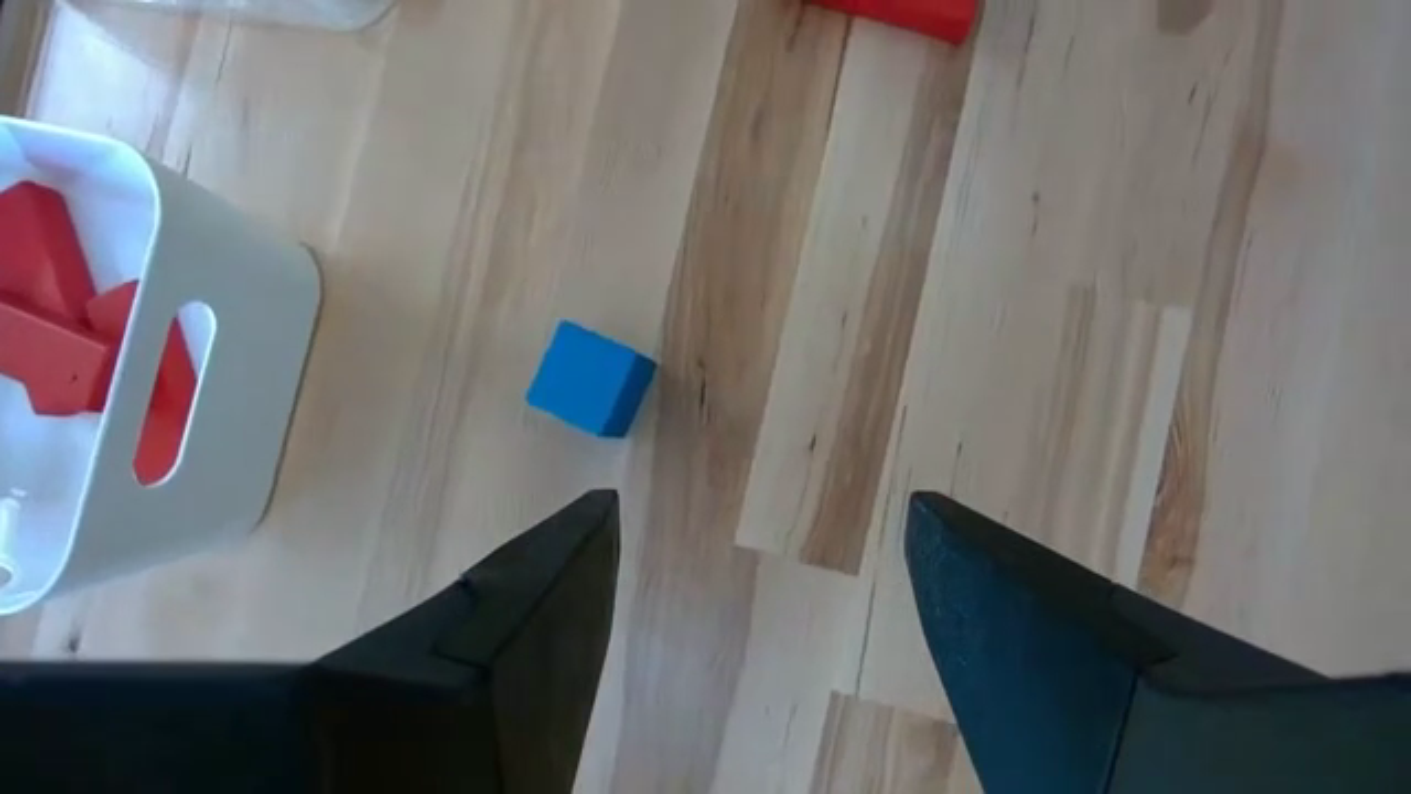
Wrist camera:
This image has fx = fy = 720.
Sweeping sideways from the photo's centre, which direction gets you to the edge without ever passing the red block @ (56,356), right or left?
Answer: Right.
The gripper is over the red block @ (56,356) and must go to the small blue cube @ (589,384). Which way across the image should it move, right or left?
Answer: Right.
